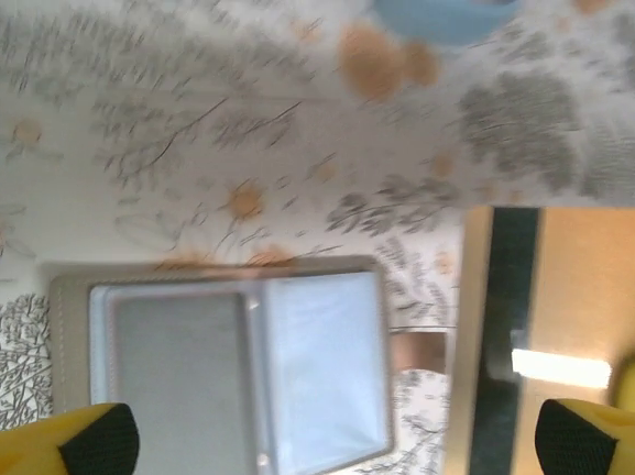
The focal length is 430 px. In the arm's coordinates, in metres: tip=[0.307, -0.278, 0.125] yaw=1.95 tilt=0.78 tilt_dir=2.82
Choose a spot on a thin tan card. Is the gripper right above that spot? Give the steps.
Thin tan card: at (599, 275)
Where the gripper would land: (204, 371)
Error right in the picture: about 0.058 m
Error up in the picture: about 0.032 m
Picture right, in the arm's axes = (cos(yaw), sin(yaw)) = (cos(1.95), sin(1.95)) = (-0.370, 0.929)
Picture up, in the arm's axes = (-sin(yaw), cos(yaw)) = (-0.929, -0.370)
Move = error right * picture right + error up * picture up = 0.058 * (-0.370, 0.929) + 0.032 * (-0.929, -0.370) = (-0.051, 0.042) m
New position = tip + move = (0.307, -0.278) + (-0.051, 0.042) = (0.256, -0.236) m
Distance to move = sqrt((-0.051)^2 + 0.042^2) = 0.066 m
Lined up (within 0.02 m)? 0.066 >= 0.02, so no
